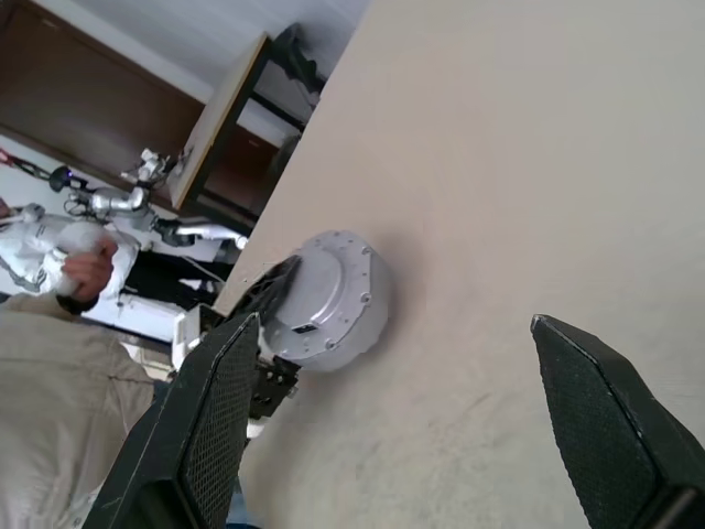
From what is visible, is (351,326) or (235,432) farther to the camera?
(351,326)

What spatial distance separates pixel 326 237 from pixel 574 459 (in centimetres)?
21.9

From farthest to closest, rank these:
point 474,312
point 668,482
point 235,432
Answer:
point 474,312
point 235,432
point 668,482

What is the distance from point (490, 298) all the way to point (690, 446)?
155 millimetres

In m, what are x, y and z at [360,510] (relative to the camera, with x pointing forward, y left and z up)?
(0.231, -0.008, -0.133)

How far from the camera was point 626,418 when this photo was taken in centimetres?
6.9

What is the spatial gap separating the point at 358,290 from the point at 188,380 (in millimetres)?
177

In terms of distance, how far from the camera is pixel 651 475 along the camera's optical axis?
0.062 m

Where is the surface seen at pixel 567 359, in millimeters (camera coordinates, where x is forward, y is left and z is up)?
(87, -45, -19)

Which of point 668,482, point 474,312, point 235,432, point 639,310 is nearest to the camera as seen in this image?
point 668,482

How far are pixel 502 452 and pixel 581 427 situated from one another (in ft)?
0.367

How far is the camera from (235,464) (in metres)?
0.080

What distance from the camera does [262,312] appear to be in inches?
10.59

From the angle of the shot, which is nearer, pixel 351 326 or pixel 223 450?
pixel 223 450

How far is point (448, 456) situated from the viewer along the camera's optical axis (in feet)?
0.656

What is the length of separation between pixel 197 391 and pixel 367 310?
0.577 ft

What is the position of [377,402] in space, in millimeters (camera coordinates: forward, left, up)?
(251, -18, -81)

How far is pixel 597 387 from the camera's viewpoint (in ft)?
0.248

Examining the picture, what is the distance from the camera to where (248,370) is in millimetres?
93

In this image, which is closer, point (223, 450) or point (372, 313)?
point (223, 450)

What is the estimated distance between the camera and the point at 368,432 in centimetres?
24.8

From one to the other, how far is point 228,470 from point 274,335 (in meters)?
0.191

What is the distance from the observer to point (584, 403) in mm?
81
